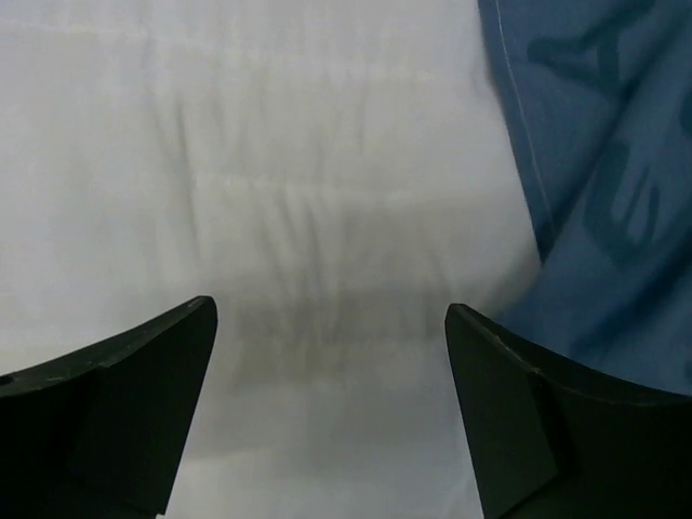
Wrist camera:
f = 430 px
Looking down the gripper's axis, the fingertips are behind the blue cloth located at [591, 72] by 116 millimetres.
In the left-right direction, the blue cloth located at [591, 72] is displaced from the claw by 122 millimetres right.
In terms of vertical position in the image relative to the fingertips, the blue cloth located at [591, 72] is further up.
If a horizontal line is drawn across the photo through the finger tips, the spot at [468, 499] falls below it.
